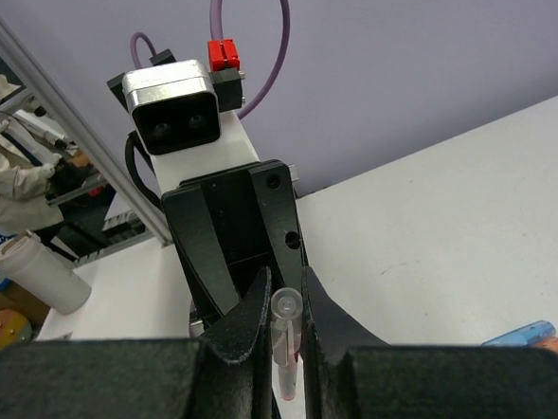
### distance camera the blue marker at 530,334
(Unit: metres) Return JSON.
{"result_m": 0.413}

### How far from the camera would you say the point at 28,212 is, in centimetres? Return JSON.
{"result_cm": 152.5}

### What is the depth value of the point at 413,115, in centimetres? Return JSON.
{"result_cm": 75.1}

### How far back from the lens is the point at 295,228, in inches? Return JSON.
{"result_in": 7.8}

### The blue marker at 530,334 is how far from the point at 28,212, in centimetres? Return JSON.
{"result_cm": 171.5}

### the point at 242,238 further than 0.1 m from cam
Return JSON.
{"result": true}

